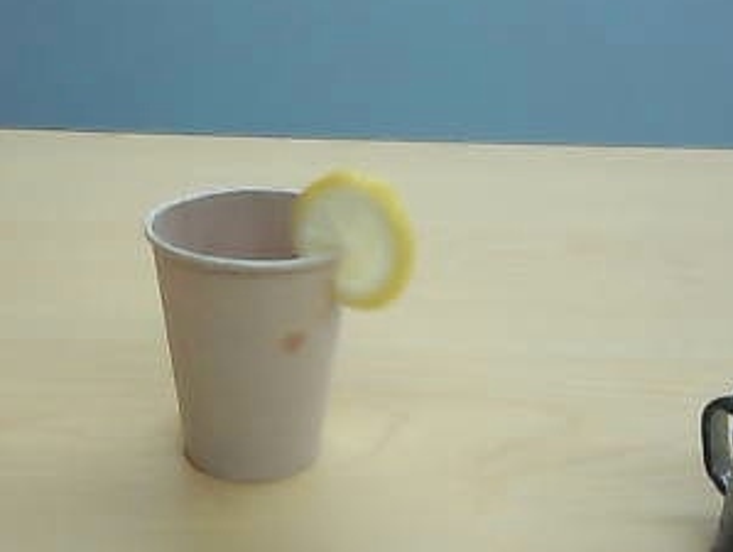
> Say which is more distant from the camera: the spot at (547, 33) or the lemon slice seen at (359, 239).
spot at (547, 33)
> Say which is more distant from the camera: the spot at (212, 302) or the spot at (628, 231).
spot at (628, 231)
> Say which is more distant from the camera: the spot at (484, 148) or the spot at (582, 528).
spot at (484, 148)
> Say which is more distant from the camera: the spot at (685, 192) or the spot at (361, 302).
spot at (685, 192)
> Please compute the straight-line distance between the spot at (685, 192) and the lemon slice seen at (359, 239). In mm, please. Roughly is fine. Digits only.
414
